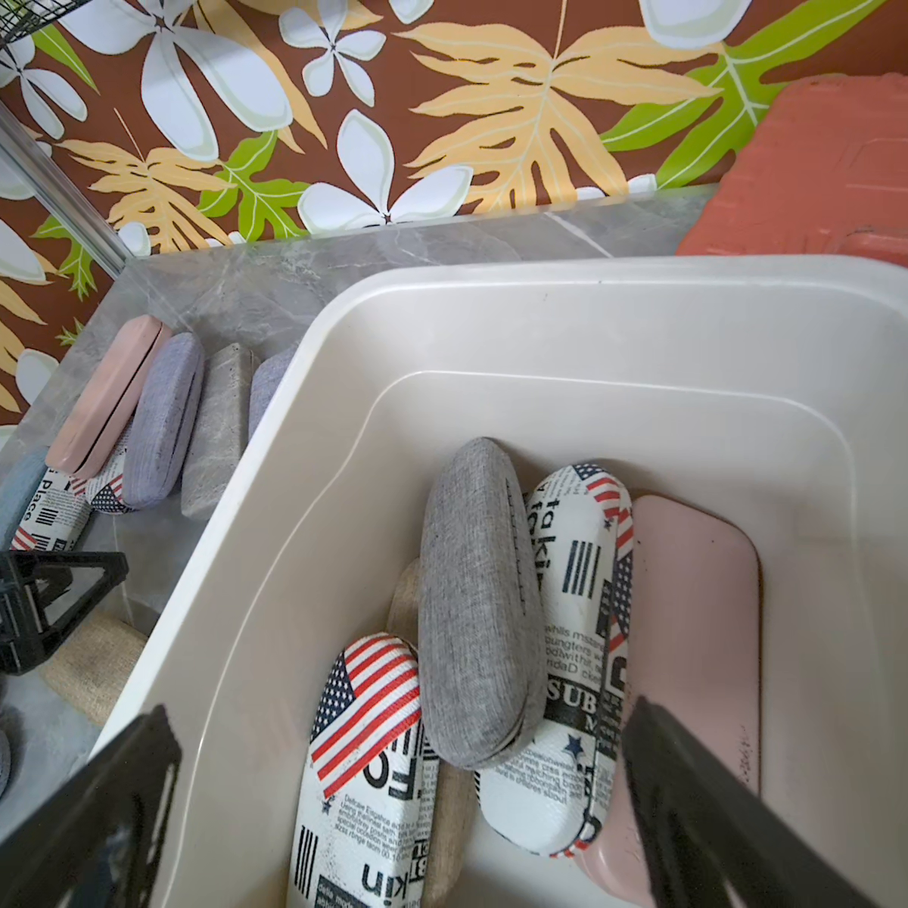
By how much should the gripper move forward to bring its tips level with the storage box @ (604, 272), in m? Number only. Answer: 0.139
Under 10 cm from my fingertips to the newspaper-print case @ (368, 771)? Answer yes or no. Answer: No
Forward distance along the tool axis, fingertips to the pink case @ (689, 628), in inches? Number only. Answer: 4.7
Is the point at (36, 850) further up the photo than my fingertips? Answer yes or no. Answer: No
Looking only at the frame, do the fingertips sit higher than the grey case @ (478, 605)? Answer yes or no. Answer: No
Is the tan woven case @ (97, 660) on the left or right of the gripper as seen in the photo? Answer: left
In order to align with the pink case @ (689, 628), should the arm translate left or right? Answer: right
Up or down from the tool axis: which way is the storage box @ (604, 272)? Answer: up
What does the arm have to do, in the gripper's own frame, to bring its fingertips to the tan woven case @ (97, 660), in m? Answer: 0.218 to the left, then 0.215 down, then 0.214 forward
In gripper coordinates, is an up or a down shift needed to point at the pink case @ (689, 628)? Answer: down
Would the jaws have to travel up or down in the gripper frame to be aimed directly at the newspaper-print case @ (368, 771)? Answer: down
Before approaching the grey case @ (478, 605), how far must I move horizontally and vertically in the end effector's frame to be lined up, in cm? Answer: 3.8 to the right, then 5.8 down
